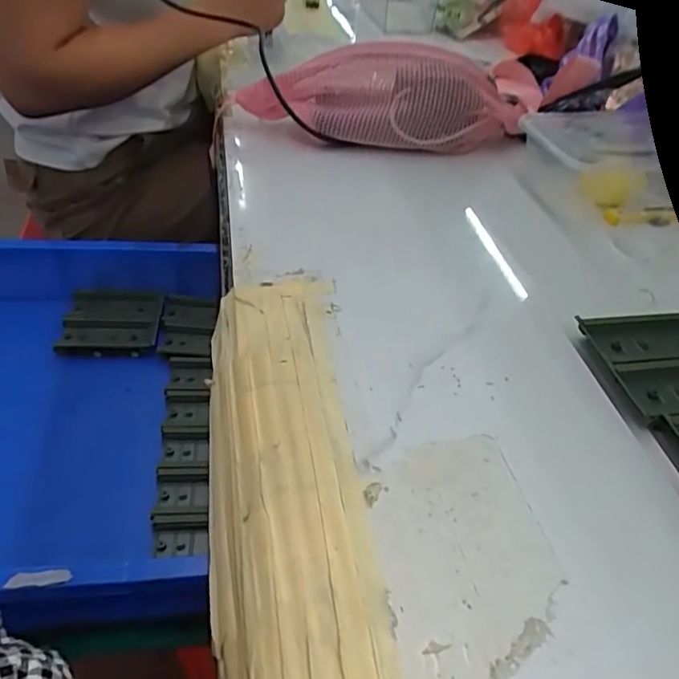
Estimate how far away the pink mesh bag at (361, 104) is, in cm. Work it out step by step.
Edge pixels: (239, 89), (522, 115)
Real span ~ 29.4 cm
Apparent span = sqrt((522 - 239)**2 + (115 - 89)**2) = 284 px
Focal length ~ 560 px
Distance = focal length * real span / apparent span = 560 * 29.4 / 284 = 58.0 cm
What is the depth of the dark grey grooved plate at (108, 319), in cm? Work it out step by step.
Edge pixels: (62, 321), (159, 324)
Real span ~ 10.4 cm
Apparent span = sqrt((159 - 62)**2 + (324 - 321)**2) = 97 px
Distance = focal length * real span / apparent span = 560 * 10.4 / 97 = 60.0 cm
